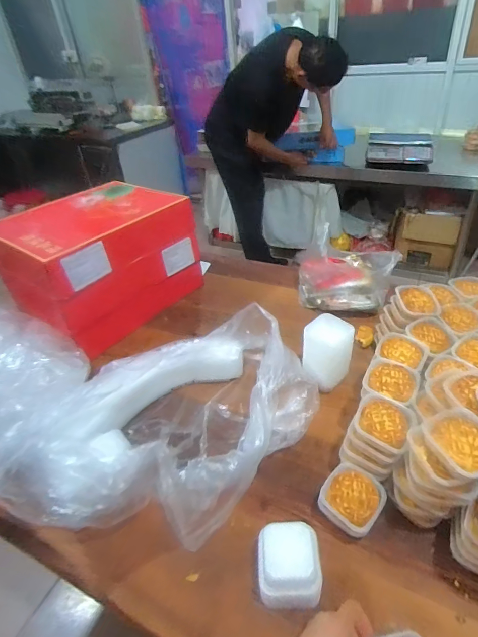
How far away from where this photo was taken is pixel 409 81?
2.072 m

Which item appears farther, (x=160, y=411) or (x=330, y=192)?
(x=330, y=192)

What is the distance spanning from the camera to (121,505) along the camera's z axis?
0.585 metres

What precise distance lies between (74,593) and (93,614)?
0.257 feet

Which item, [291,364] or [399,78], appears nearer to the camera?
[291,364]

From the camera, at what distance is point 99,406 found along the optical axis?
2.220ft

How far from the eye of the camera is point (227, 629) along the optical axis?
0.534 meters

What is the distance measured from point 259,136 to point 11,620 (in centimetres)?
202.0

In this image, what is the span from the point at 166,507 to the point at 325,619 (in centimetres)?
27.6

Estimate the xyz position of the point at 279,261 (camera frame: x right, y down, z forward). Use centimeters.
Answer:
(27.3, -38.4, 237.4)

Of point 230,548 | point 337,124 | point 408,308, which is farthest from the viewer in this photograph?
point 337,124

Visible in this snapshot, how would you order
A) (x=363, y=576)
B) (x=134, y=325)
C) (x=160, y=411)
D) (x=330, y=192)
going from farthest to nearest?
(x=330, y=192), (x=134, y=325), (x=160, y=411), (x=363, y=576)

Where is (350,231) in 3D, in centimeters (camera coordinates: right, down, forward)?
(74.4, -58.7, 235.7)

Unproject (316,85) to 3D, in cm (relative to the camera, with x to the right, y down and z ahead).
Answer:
(35.1, -105.4, 155.5)

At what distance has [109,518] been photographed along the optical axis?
1.889 ft

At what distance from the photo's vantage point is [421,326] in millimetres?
682

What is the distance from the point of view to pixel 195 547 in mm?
563

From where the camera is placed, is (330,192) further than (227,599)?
Yes

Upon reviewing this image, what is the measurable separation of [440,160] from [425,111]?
15.19 inches

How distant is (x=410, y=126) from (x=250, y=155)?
112.6 centimetres

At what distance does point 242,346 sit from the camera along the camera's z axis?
79.3 centimetres

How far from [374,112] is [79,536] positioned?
262.8cm

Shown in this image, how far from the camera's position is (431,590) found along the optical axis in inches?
19.61
